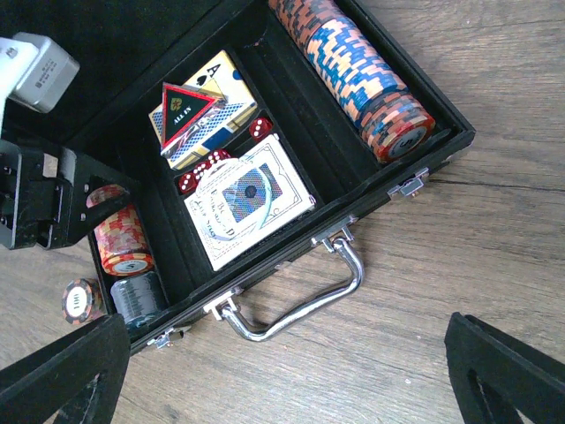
Q: Imagine looking back at the camera from the far side of the scene. Would the silver hinge located at [410, 187] be on your left or right compared to the silver handle located at [224, 308]?
a: left
b: right
A: a
Q: If a pointer landed on the red-black triangle located at [185, 105] when it was meant for the silver hinge located at [410, 187], which direction would correct it, left or right?
a: right
b: left
A: a
Q: If the photo is revealed on screen with a downward wipe, which of the red-black triangle located at [185, 105] or the silver hinge located at [410, 187] shows up first?
a: the red-black triangle
b: the silver hinge
A: a
Q: If the picture were mirrored top-to-bottom, would the red-black triangle located at [185, 105] then sit nearer the bottom edge than the silver handle located at [224, 308]?
a: no
b: yes
A: b
Q: Trimming the image from the top edge downward, which of the silver handle located at [224, 308] or the silver hinge located at [410, 187] stays visible longer?
a: the silver handle
b: the silver hinge
A: a
